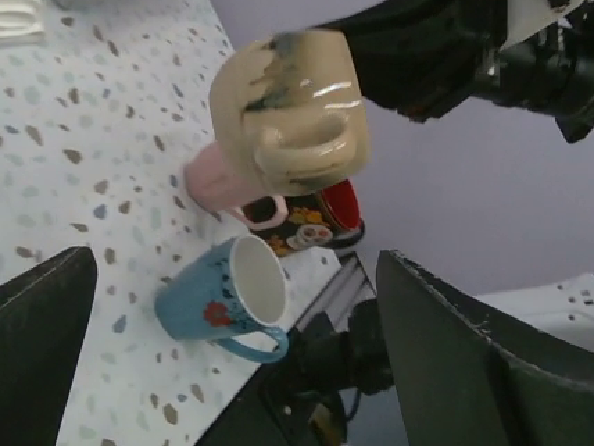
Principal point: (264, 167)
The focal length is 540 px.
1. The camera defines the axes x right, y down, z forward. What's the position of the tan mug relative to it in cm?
1.3, -3.3, 29.8
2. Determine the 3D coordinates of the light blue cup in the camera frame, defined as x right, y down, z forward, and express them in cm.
-2.8, 10.3, 44.2
